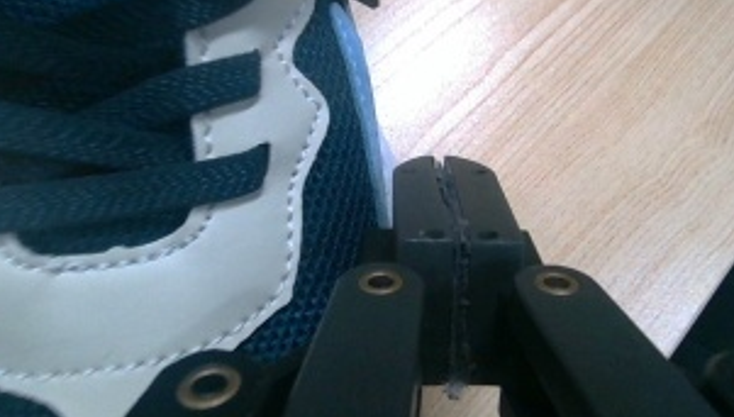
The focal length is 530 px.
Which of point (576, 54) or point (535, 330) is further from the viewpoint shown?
point (576, 54)

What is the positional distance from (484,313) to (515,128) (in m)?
0.08

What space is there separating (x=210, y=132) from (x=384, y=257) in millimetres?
34

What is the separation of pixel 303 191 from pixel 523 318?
0.130 ft

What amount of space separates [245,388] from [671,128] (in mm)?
151

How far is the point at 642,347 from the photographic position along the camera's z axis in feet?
0.20

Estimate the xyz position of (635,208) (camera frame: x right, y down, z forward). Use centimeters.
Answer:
(7.8, 0.0, 14.8)

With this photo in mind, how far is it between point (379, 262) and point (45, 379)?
5.2 centimetres

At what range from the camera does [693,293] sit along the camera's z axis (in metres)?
0.14

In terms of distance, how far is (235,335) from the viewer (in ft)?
0.27

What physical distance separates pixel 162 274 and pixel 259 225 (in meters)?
0.02

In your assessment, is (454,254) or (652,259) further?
(652,259)

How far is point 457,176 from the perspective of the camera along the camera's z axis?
10.5 centimetres

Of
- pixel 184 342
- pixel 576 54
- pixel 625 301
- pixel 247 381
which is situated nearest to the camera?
pixel 247 381

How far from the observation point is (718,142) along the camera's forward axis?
0.514 feet

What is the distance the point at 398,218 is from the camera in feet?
0.29

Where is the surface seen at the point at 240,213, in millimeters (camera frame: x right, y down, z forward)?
(-20, 1, 84)

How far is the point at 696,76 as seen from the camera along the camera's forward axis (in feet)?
0.54

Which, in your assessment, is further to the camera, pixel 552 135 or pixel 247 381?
pixel 552 135

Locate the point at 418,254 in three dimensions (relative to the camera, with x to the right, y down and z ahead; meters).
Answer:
(0.008, 0.007, 0.083)

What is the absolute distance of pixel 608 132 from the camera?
15.4 cm

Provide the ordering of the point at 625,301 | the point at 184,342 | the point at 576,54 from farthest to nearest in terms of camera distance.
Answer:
1. the point at 576,54
2. the point at 625,301
3. the point at 184,342

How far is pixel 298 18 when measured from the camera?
0.292ft
